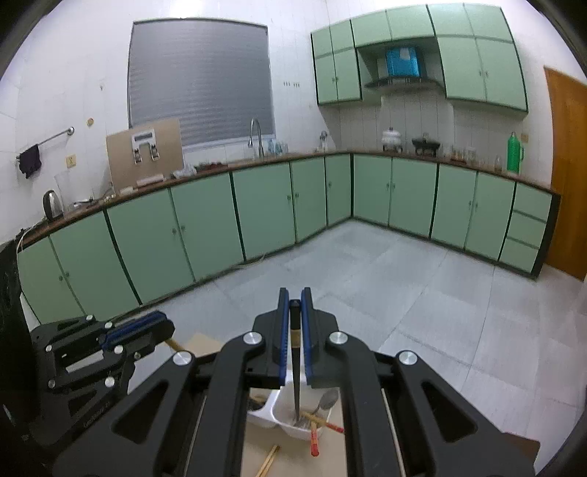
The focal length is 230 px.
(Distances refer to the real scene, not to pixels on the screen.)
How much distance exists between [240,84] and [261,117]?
1.364 feet

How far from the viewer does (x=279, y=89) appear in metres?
2.016

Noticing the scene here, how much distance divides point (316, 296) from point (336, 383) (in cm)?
135.5

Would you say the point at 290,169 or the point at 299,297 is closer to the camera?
the point at 299,297

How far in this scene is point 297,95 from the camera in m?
2.183

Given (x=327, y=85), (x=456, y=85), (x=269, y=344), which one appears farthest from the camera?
(x=327, y=85)

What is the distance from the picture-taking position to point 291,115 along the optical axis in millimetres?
2223

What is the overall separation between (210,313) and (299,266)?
2.482 ft

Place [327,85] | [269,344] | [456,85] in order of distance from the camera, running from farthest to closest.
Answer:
1. [327,85]
2. [456,85]
3. [269,344]

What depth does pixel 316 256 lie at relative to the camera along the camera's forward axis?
1834 millimetres

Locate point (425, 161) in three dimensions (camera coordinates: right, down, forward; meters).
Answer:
(1.138, -0.683, 1.639)

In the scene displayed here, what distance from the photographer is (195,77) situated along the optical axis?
4.750ft

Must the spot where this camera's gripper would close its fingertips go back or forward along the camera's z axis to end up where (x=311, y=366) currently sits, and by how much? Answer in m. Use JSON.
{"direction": "back", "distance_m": 0.062}

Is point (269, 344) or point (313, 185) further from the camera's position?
point (313, 185)

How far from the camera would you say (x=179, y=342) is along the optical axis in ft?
3.432

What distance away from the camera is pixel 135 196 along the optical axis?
1.071 meters

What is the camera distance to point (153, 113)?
134.6cm

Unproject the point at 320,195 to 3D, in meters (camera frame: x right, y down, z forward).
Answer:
(0.241, -0.414, 2.058)

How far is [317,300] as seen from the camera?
1.348 meters

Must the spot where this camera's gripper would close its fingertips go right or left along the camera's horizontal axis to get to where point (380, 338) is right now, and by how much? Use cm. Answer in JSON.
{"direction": "right", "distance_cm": 43.9}

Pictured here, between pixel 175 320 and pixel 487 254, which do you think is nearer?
pixel 175 320

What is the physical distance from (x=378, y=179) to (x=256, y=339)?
89.90 inches

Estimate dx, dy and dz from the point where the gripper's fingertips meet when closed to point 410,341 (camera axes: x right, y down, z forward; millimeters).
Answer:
(594, 481, 829)

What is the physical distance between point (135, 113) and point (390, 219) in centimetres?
254.7

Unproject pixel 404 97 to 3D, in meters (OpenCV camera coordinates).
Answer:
(1.230, -1.594, 1.923)

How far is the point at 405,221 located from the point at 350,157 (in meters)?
0.881

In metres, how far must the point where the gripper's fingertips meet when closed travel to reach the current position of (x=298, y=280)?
1.446
